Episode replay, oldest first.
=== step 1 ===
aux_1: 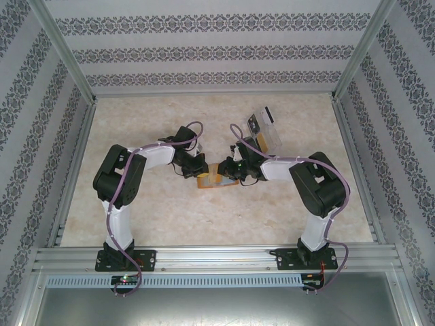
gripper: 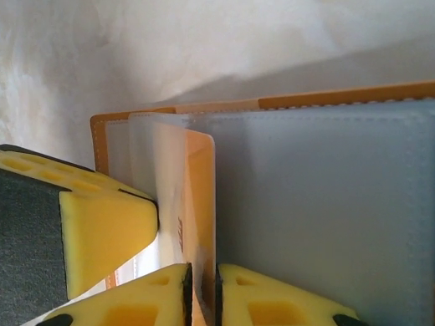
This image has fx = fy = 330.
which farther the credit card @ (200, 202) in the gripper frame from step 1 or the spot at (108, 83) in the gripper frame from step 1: spot at (108, 83) in the gripper frame from step 1
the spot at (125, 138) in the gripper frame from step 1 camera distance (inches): 5.5
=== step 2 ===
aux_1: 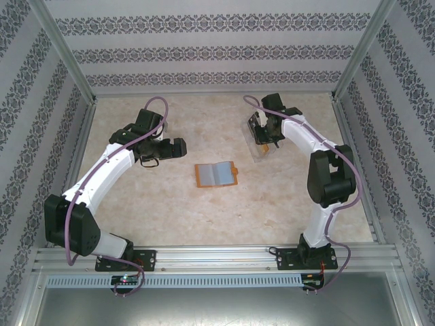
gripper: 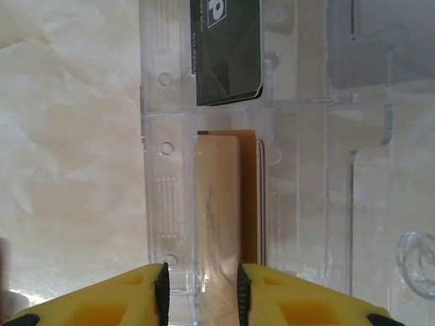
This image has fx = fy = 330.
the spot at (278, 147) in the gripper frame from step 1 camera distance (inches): 3.0
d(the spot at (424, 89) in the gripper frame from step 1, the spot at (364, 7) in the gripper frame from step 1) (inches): 0.9
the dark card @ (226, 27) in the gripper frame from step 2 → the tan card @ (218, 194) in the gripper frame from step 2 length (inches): 2.2
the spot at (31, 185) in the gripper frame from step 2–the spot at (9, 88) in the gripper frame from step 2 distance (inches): 2.1
